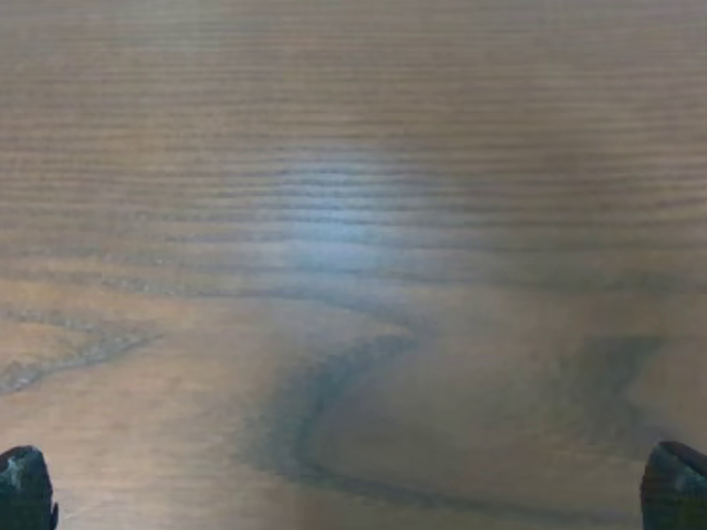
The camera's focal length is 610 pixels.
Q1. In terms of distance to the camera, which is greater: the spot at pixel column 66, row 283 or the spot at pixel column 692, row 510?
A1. The more distant is the spot at pixel column 66, row 283.

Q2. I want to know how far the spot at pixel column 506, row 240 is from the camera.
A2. Maybe 20.7 centimeters.

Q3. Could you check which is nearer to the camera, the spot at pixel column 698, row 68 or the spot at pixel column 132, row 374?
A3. The spot at pixel column 132, row 374 sits closer.

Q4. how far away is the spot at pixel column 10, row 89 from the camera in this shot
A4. Roughly 23.0 centimeters from the viewpoint.

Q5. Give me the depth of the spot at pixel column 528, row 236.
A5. Looks like 20.8 centimeters.

